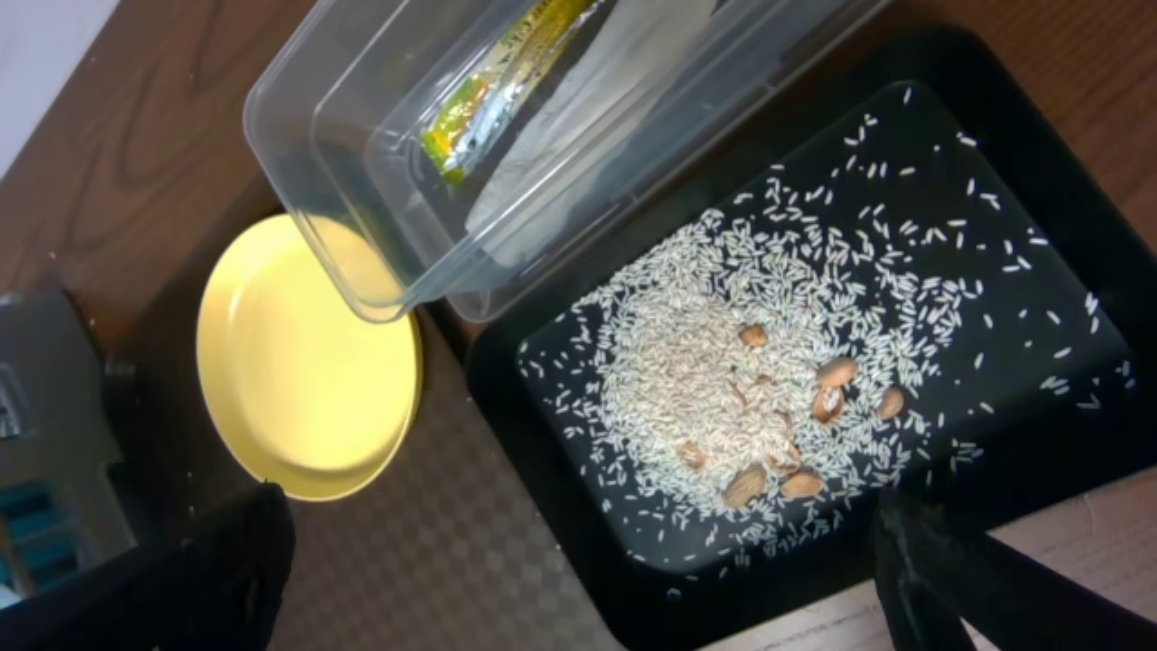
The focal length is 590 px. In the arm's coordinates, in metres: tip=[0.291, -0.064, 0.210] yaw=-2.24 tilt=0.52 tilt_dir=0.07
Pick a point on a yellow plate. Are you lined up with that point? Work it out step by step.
Yellow plate: pixel (311, 371)
Spot straight below the gripper: (729, 370)
Gap right in the image ≈ -0.274 m
Gap up in the image ≈ -0.015 m
Image right, in the arm's axes = (cos(yaw), sin(yaw)) = (cos(-2.24), sin(-2.24)) = (-0.620, -0.784)
Image up, in the arm's axes = (-sin(yaw), cos(yaw)) = (0.784, -0.620)
Move = gap right × image right + gap up × image up = -0.274 × (-0.620, -0.784) + (-0.015) × (0.784, -0.620) = (0.158, 0.224) m
Target = tip + move = (0.291, -0.064) + (0.158, 0.224) = (0.449, 0.160) m
Length of the move = √(0.158² + 0.224²) = 0.274 m
Lined up (within 0.02 m)? 0.274 ≥ 0.02, so no
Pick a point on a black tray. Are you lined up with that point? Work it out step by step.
Black tray: pixel (1034, 472)
Spot straight below the gripper: (729, 370)
Gap right in the image ≈ 0.129 m
Gap up in the image ≈ -0.037 m
Image right, in the arm's axes = (cos(yaw), sin(yaw)) = (cos(-2.24), sin(-2.24)) = (-0.620, -0.784)
Image up, in the arm's axes = (-sin(yaw), cos(yaw)) = (0.784, -0.620)
Move = gap right × image right + gap up × image up = 0.129 × (-0.620, -0.784) + (-0.037) × (0.784, -0.620) = (-0.109, -0.078) m
Target = tip + move = (0.291, -0.064) + (-0.109, -0.078) = (0.182, -0.142) m
Length of the move = √((-0.109)² + (-0.078)²) = 0.134 m
Lined up (within 0.02 m)? 0.134 ≥ 0.02, so no
